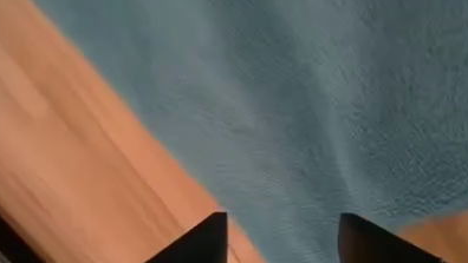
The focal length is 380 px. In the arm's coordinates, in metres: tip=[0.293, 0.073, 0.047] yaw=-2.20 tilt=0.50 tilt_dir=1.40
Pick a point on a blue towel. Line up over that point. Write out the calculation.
Blue towel: at (368, 83)
Where the gripper would land: (348, 142)
Error right in the image: about 0.004 m
Error up in the image: about 0.027 m
Image right, in the arm's axes = (cos(yaw), sin(yaw)) = (cos(-2.20), sin(-2.20)) = (-0.589, -0.808)
Image up, in the arm's axes = (-sin(yaw), cos(yaw)) = (0.808, -0.589)
Move = error right * image right + error up * image up = 0.004 * (-0.589, -0.808) + 0.027 * (0.808, -0.589) = (0.019, -0.019) m
Target = tip + move = (0.293, 0.073) + (0.019, -0.019) = (0.312, 0.054) m
Length of the move = sqrt(0.019^2 + (-0.019)^2) = 0.027 m
Lined up already (within 0.02 m)? 0.027 >= 0.02, so no
